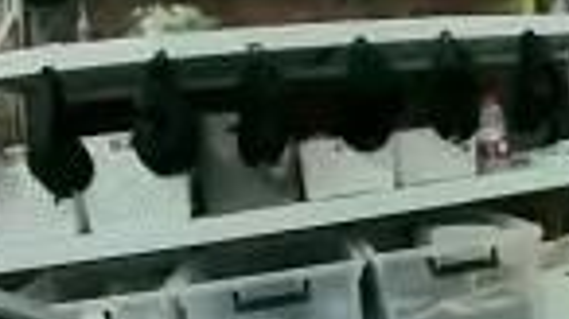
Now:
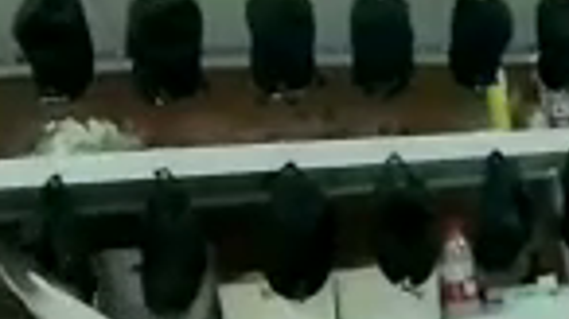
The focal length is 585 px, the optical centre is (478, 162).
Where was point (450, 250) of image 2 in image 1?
[487, 116]
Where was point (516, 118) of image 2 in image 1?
[540, 3]
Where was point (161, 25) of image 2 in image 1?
out of view
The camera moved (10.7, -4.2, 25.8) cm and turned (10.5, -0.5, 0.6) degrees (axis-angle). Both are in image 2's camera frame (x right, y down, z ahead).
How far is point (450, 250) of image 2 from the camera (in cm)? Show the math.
In image 1: (487, 116)
Lens distortion: small
With the camera's turn undone = (487, 116) rotated by (-10.5, 0.5, -0.6) degrees = (492, 223)
Disparity in x = 492 − 450 = 42 px
Pixels from centre = 492 − 478 = 14 px
Depth = (focal length × move right − pixels from centre × move ahead) ÷ disparity = (585 × 10.7 − 14 × 25.8) ÷ 42 = (6259.5 − 361.2) ÷ 42 = 5898.3 ÷ 42 = 140.4 cm
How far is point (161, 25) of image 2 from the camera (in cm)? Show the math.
In image 1: out of view, so can't triangulate
Depth ≈ 103.8 cm
